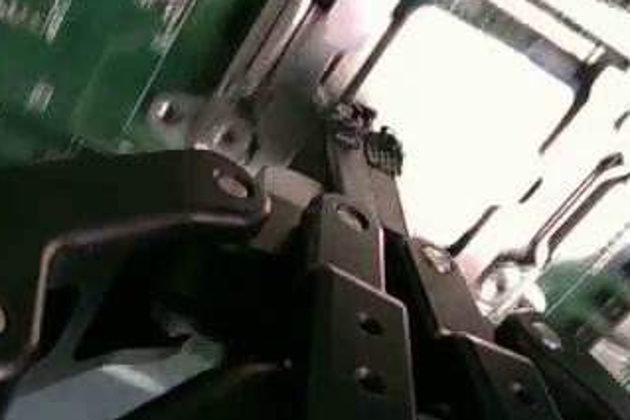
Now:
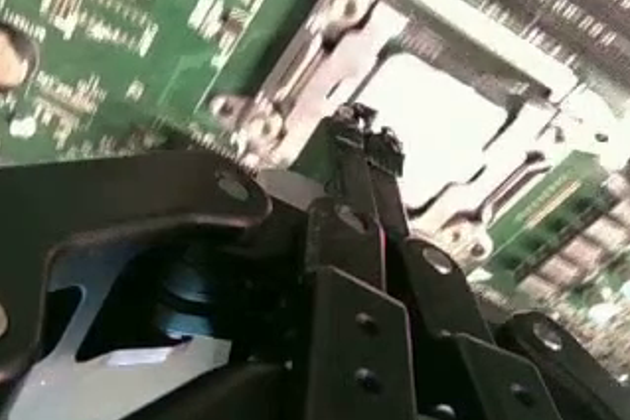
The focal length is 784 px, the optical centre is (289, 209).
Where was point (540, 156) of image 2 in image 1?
[616, 159]
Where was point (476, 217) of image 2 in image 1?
[528, 260]
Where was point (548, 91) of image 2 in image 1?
[626, 60]
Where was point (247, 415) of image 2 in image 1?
on the gripper
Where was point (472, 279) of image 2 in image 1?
hidden
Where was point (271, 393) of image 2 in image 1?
on the gripper
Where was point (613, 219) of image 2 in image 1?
out of view
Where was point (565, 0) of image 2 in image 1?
out of view
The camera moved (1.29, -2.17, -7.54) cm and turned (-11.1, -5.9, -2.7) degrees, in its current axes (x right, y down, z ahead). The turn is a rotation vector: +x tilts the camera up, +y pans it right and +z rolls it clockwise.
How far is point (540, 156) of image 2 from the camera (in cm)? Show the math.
Same point in image 1: (616, 159)
Lens distortion: small
With the camera's turn undone = (616, 159) rotated by (11.1, 5.9, 2.7) degrees = (734, 15)
Disparity in x = 734 - 540 = 194 px
Pixels from centre = 734 - 289 = 445 px
Depth = (focal length * move right - pixels from centre * move ahead) / disparity = (784 * 1.29 - 445 * (-7.54)) / 194 = (1011.36 - (-3355.3)) / 194 = 4366.66 / 194 = 22.5 cm
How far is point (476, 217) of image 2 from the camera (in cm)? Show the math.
Same point in image 1: (528, 260)
Lens distortion: small
With the camera's turn undone = (528, 260) rotated by (11.1, 5.9, 2.7) degrees = (622, 120)
Disparity in x = 622 - 476 = 146 px
Pixels from centre = 622 - 289 = 333 px
Depth = (focal length * move right - pixels from centre * move ahead) / disparity = (784 * 1.29 - 333 * (-7.54)) / 146 = (1011.36 - (-2510.82)) / 146 = 3522.18 / 146 = 24.1 cm
